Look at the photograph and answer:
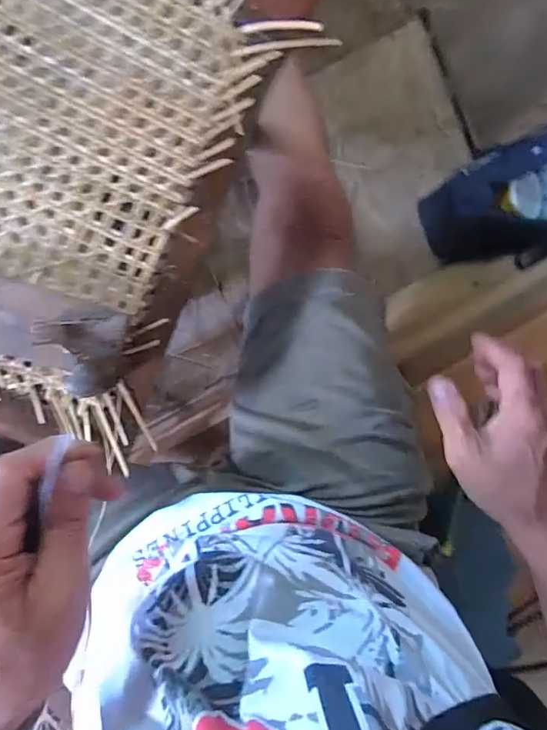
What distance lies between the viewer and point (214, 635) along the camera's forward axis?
0.945 ft

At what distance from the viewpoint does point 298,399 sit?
0.465m

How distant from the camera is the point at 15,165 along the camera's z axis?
0.332m

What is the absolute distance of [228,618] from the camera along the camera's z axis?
0.293 m

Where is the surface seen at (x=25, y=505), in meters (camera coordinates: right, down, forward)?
(-0.124, 0.069, 0.213)

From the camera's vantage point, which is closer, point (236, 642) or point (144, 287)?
point (236, 642)

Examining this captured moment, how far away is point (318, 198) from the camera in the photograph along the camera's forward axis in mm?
506

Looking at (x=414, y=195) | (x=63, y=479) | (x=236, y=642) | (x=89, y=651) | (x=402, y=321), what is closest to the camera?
(x=63, y=479)

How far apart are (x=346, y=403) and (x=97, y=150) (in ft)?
1.011

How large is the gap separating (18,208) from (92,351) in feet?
0.410

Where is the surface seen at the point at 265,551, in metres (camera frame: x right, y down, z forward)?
(-0.009, 0.136, 0.333)

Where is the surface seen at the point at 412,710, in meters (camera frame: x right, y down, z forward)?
(0.070, 0.182, 0.249)

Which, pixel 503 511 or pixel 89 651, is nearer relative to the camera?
pixel 503 511

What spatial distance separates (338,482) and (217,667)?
0.628ft

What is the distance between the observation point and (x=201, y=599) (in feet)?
1.002

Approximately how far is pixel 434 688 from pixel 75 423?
30.9 cm

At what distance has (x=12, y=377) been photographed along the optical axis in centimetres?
35.4

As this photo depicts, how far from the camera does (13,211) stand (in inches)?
13.20

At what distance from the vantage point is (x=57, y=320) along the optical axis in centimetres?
32.5

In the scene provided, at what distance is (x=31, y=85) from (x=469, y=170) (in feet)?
2.096

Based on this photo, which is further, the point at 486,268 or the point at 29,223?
the point at 486,268

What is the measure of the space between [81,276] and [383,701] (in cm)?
34.1

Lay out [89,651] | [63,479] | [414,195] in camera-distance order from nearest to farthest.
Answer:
[63,479] < [89,651] < [414,195]
